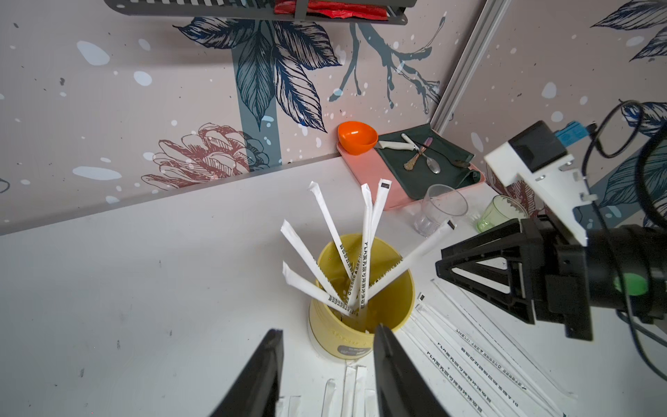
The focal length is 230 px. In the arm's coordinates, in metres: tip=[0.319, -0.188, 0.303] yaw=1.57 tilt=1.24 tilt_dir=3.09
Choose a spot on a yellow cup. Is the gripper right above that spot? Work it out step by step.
Yellow cup: pixel (348, 343)
Going straight down, the gripper lands at: (298, 411)
Gap right in the picture ~ 0.046 m
Gap up in the picture ~ 0.045 m
Picture right, in the arm's axes = (cos(yaw), sin(yaw)) = (cos(1.57), sin(1.57)) = (0.001, 1.000)
Picture up, in the arm's axes = (-sin(yaw), cos(yaw)) = (-1.000, 0.001)
Move = gap right * picture right + gap up * picture up = 0.046 * (0.001, 1.000) + 0.045 * (-1.000, 0.001) = (-0.045, 0.046) m
Target = tip + move = (0.319, -0.188) + (-0.045, 0.046) = (0.274, -0.142) m
Distance to move = sqrt((-0.045)**2 + 0.046**2) = 0.064 m
Lined up (within 0.02 m)? 0.064 >= 0.02, so no
